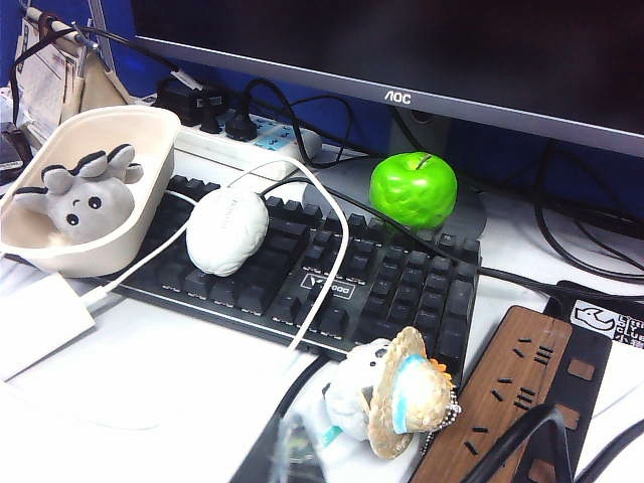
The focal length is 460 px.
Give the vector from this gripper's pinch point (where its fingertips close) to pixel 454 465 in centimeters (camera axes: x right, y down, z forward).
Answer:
(7.7, 8.3, 15.0)

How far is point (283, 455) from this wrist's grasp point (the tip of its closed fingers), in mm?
202

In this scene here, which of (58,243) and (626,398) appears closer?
(626,398)

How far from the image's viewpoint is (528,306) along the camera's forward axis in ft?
1.287

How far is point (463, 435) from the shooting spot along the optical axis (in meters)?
0.261

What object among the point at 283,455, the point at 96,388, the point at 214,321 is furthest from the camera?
the point at 214,321

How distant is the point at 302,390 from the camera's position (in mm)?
314

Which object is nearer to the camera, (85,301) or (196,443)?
(196,443)

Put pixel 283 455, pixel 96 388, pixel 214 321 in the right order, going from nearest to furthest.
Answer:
pixel 283 455 → pixel 96 388 → pixel 214 321

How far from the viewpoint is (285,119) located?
0.617 metres

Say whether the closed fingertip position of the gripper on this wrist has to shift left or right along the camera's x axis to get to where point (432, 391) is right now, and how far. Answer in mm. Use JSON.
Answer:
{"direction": "right", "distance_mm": 66}

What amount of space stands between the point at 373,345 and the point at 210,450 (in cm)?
11.8

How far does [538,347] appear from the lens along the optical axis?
313 mm

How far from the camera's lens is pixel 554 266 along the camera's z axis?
0.438 meters

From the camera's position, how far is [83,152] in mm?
436

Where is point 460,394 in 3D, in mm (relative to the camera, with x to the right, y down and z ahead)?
(82, 96, 284)

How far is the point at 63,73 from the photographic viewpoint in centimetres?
51.0

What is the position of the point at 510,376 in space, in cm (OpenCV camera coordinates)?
(11.7, 8.7, 29.3)

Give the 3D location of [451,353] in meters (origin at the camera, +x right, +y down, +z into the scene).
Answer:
(0.081, 0.074, 0.299)

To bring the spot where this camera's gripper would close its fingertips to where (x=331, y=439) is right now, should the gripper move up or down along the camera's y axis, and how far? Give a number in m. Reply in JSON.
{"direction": "down", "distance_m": 0.083}

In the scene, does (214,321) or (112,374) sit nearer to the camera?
(112,374)

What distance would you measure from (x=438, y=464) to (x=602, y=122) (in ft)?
0.877

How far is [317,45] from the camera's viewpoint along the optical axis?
41.1 cm

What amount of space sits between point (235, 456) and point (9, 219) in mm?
248

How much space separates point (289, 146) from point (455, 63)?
244 millimetres

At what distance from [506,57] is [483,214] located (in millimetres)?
189

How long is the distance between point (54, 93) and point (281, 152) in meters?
0.266
